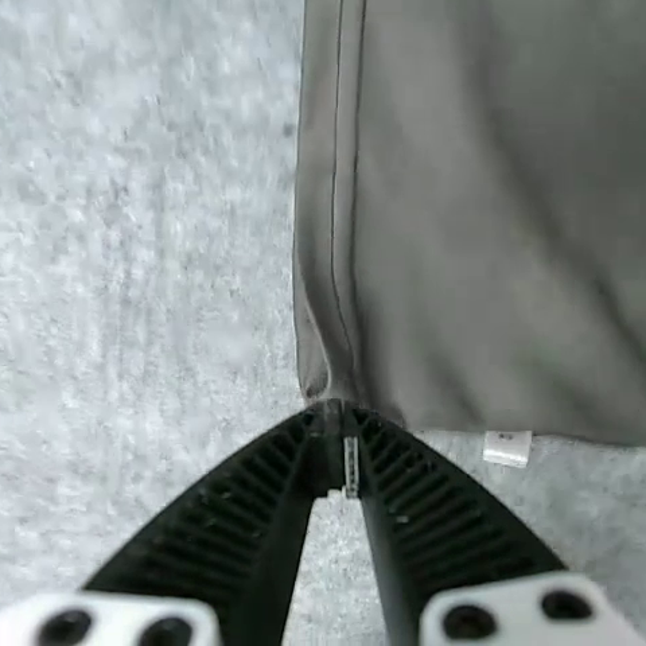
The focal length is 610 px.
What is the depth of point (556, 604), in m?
0.076
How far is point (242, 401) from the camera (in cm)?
21.7
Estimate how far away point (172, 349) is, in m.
0.211
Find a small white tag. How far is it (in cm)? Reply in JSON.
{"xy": [505, 448], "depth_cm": 22.2}
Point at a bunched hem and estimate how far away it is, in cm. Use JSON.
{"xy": [320, 384], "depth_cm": 21.0}
